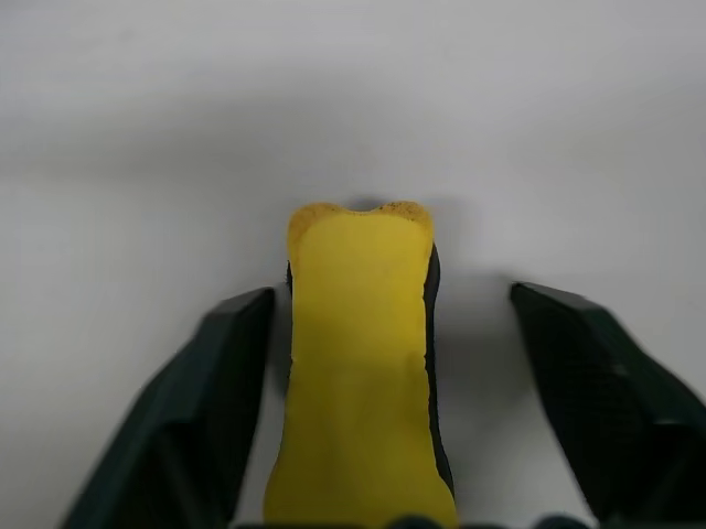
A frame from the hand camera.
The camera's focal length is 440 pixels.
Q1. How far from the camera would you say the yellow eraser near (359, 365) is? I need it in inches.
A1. Around 3.4 in.

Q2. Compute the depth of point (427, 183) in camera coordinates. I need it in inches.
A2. Around 4.7 in.

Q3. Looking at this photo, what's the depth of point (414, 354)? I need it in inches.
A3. Around 3.5 in.

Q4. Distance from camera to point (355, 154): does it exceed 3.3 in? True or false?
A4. True.

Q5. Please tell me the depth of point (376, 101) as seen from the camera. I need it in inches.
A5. Around 5.0 in.

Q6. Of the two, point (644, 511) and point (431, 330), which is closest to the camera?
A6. Point (644, 511).

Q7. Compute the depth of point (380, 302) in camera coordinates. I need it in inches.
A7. Around 3.6 in.

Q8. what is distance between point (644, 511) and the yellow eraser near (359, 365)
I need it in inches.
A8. Around 2.0 in.

